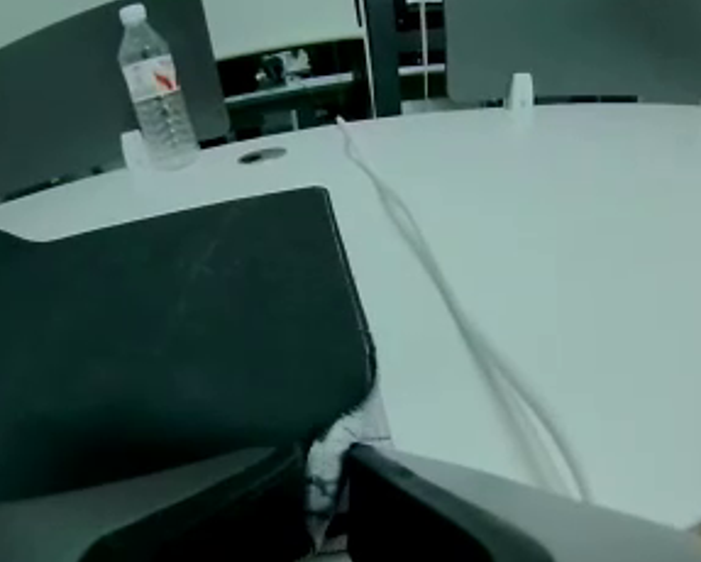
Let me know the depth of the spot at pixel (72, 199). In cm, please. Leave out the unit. 43.4
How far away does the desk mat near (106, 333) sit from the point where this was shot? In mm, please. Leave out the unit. 188
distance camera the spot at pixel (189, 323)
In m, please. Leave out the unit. 0.198
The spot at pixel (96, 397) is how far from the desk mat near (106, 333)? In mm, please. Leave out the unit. 52
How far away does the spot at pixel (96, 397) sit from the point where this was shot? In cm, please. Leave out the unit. 14.8
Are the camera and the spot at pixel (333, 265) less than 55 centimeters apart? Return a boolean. True
